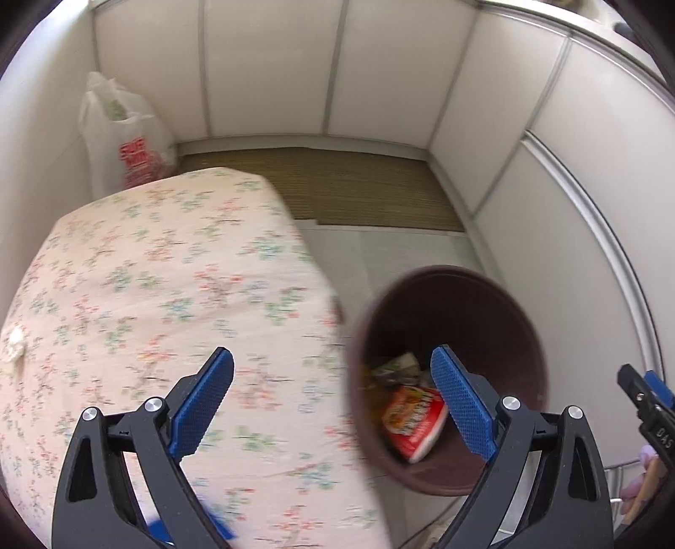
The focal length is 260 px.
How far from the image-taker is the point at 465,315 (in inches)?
12.98

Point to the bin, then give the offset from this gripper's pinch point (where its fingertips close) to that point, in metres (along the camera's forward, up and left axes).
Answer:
(485, 287), offset (0.157, 0.025, -0.192)

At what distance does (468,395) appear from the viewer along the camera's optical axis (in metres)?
0.074

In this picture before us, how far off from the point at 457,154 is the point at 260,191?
0.667 metres

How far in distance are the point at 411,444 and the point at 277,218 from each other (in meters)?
0.367

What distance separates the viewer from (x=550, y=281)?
404 millimetres

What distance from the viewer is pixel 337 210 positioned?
72.1cm

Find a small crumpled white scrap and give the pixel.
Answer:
(15,344)

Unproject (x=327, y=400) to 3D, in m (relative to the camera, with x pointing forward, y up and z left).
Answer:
(0.222, -0.111, 0.005)

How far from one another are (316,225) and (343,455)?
0.575 m

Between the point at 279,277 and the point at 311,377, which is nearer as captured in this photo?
the point at 311,377

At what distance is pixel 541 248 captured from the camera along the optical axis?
42.8 centimetres

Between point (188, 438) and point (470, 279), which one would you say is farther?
point (470, 279)

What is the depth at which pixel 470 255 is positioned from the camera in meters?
0.711

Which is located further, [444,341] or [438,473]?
[444,341]

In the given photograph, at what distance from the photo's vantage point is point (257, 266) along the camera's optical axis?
0.944 feet

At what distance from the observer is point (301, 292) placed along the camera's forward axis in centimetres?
28.1

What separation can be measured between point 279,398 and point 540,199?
60.5 centimetres

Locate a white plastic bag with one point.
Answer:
[127,139]

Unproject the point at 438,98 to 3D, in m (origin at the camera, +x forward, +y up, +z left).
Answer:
(0.677, 0.622, -0.362)

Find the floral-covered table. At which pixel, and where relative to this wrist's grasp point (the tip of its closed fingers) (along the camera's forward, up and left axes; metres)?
(148, 287), offset (0.120, 0.026, 0.218)
